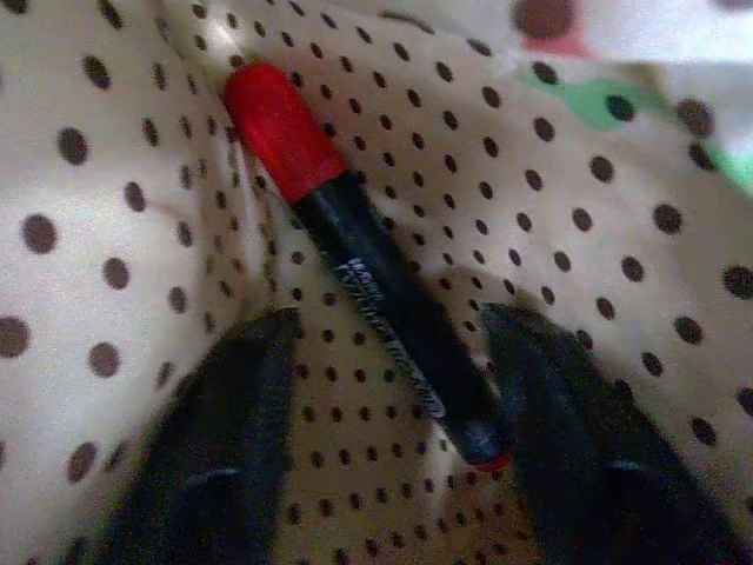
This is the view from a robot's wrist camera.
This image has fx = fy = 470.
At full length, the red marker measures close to 11 cm.
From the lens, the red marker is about 11 cm away.
